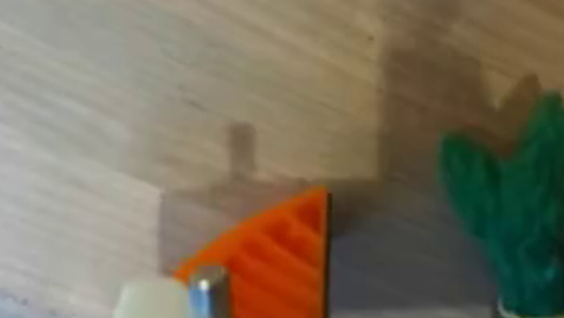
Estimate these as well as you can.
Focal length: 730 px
i need the depth for the spot at 291,83
Measure in inches.
That's 7.3 inches.
i need the depth for the spot at 172,137
Measure in inches.
That's 7.5 inches.
i need the depth for the spot at 550,276
Measure in inches.
That's 7.0 inches.
